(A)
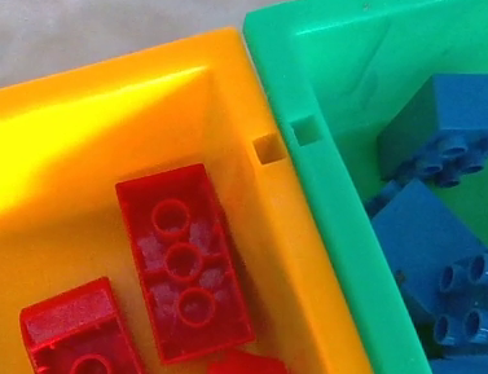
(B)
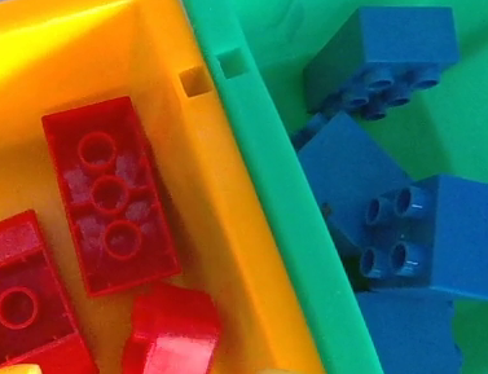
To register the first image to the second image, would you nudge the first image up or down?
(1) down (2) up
2
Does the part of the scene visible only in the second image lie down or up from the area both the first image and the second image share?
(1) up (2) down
2
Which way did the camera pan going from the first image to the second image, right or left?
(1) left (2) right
2
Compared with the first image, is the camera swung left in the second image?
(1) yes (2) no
2
